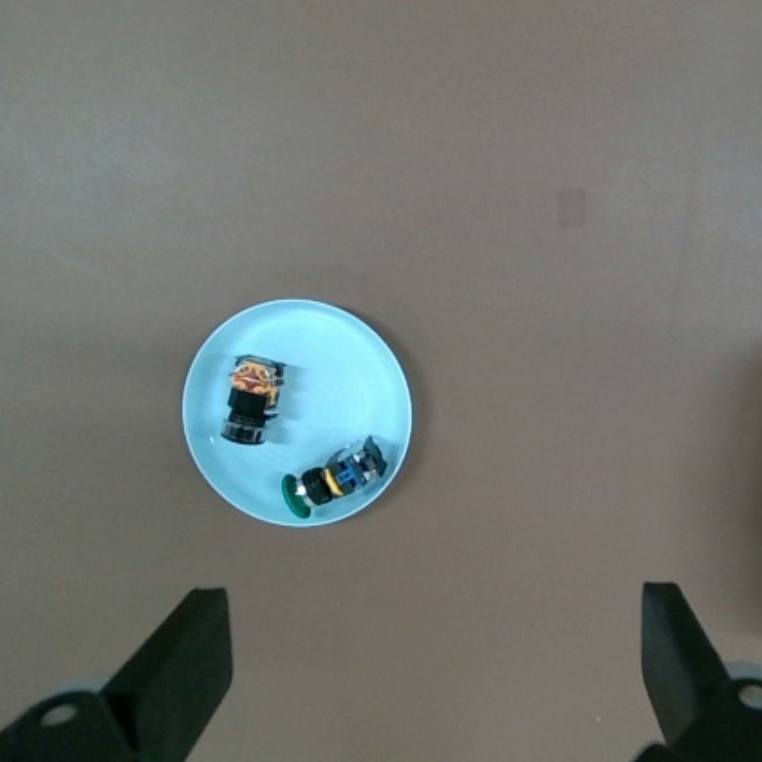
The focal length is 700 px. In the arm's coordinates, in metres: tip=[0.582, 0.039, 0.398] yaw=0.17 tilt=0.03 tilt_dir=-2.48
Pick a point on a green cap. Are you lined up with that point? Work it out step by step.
Green cap: at (293, 497)
Spot straight below the gripper: (486, 361)
Offset right in the picture ≈ -0.153 m
Offset up in the picture ≈ -0.102 m
Picture right, in the arm's axes = (cos(yaw), sin(yaw)) = (cos(0.17), sin(0.17)) = (0.986, 0.169)
Picture up, in the arm's axes = (-sin(yaw), cos(yaw)) = (-0.169, 0.986)
Move = offset right × picture right + offset up × picture up = -0.153 × (0.986, 0.169) + (-0.102) × (-0.169, 0.986) = (-0.134, -0.126) m
Goal = tip + move = (0.582, 0.039) + (-0.134, -0.126) = (0.448, -0.087) m
Distance to move = √((-0.134)² + (-0.126)²) = 0.184 m
Lined up (within 0.02 m)? 0.184 ≥ 0.02, so no
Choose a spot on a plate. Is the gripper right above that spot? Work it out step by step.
Plate: at (325, 369)
Spot straight below the gripper: (486, 361)
Offset right in the picture ≈ -0.132 m
Offset up in the picture ≈ -0.004 m
Picture right, in the arm's axes = (cos(yaw), sin(yaw)) = (cos(0.17), sin(0.17)) = (0.986, 0.169)
Picture up, in the arm's axes = (-sin(yaw), cos(yaw)) = (-0.169, 0.986)
Move = offset right × picture right + offset up × picture up = -0.132 × (0.986, 0.169) + (-0.004) × (-0.169, 0.986) = (-0.129, -0.026) m
Goal = tip + move = (0.582, 0.039) + (-0.129, -0.026) = (0.453, 0.013) m
Distance to move = √((-0.129)² + (-0.026)²) = 0.132 m
Lined up (within 0.02 m)? 0.132 ≥ 0.02, so no
